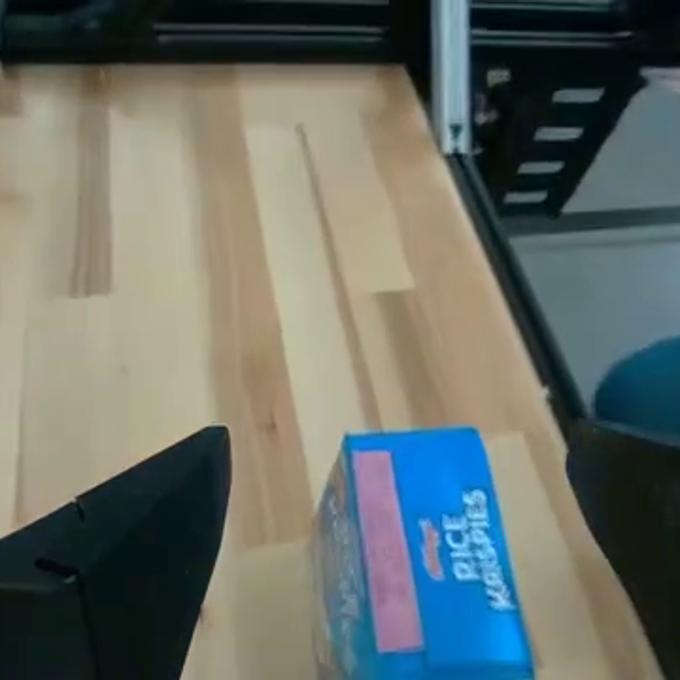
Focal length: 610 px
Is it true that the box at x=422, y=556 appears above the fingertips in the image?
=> no
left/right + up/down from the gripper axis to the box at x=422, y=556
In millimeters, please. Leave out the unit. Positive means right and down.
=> 12, 59
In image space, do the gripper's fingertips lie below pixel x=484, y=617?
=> no
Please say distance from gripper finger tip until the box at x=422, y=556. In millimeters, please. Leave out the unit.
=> 75
